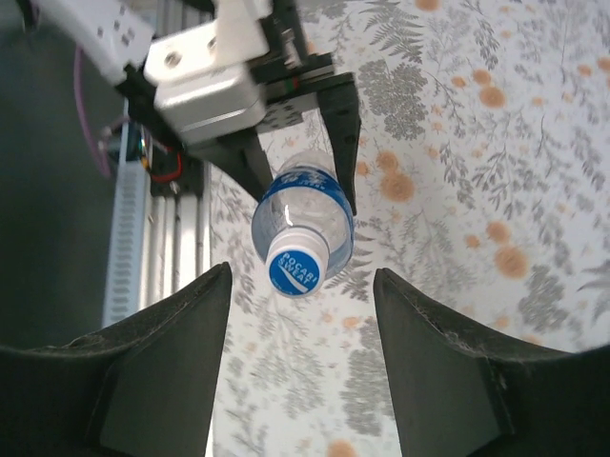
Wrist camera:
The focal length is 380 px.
**How far off are the gripper fingertips from the white cap located at (x=297, y=257)?**
Approx. 1.1 inches.

**How far off is the bottle located at (x=301, y=219) from whoever took this picture?**
Approx. 8.0 inches.

